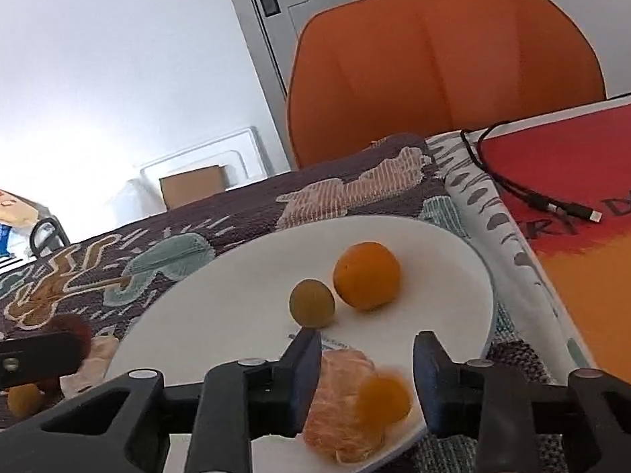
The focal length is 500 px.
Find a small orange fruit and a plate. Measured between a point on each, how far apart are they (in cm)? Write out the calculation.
Small orange fruit: pixel (369, 272), depth ≈ 26.7 cm
Plate: pixel (223, 314), depth ≈ 29.6 cm
Gap in the image plane ≈ 9.4 cm
Depth gap = 29.6 - 26.7 = 2.9 cm
Straight-line distance = √(gap in the image plane² + depth gap²) = √(9.4² + 2.9²) = 9.8 cm
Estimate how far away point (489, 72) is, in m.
0.735
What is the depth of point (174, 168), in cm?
172.1
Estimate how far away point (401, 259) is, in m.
0.281
